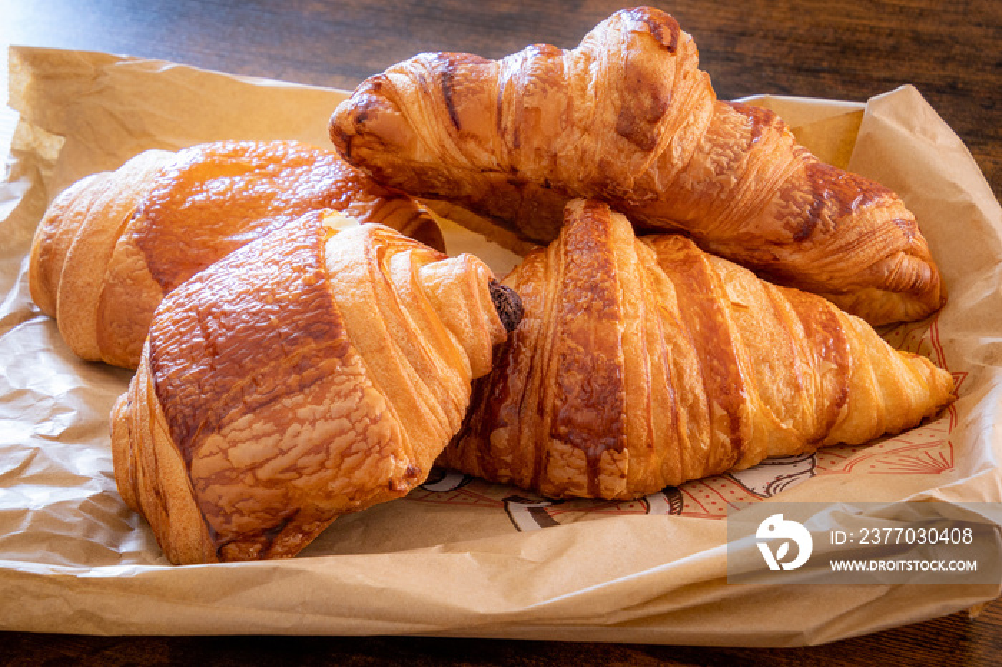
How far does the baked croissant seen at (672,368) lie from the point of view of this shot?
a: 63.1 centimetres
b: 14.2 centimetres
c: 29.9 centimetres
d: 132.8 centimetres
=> c: 29.9 centimetres
